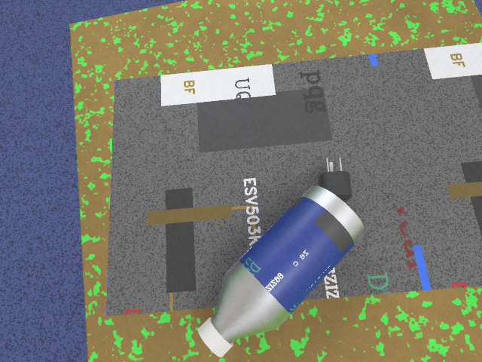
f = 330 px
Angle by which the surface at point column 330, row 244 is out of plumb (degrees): 61
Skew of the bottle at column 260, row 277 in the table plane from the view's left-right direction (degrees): 44
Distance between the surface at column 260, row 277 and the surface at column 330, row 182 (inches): 5
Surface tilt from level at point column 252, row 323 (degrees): 43
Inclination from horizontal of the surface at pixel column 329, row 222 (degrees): 3
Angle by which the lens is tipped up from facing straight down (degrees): 17
